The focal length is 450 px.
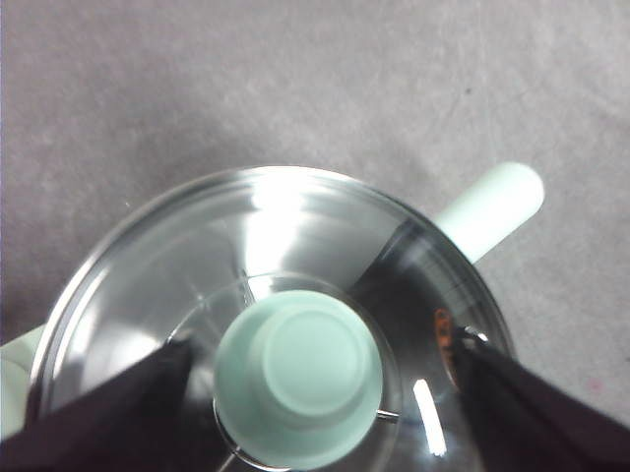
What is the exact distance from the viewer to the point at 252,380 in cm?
11.1

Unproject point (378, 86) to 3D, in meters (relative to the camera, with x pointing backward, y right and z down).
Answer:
(-0.388, 0.049, -0.131)

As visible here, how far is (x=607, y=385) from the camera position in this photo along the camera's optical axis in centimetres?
31.5

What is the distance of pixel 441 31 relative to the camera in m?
0.425

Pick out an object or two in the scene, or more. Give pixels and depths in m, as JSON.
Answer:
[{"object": "knob", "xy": [297, 376], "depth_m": 0.107}]

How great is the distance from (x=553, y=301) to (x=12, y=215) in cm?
38.3

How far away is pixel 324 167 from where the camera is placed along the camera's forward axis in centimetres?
34.8

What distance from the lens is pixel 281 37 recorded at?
39.2 cm

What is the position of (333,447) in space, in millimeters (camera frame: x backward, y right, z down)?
(-116, 3, 55)

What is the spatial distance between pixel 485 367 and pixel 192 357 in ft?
0.249

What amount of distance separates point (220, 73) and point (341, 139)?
11.3 cm

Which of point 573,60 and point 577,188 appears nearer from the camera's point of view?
point 577,188

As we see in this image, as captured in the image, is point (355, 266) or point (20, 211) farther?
point (20, 211)

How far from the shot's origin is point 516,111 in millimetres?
401

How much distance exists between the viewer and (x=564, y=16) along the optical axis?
1.524 feet

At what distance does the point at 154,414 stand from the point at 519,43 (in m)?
0.466

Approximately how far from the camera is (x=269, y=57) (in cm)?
38.1

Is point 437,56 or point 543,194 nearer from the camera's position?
point 543,194
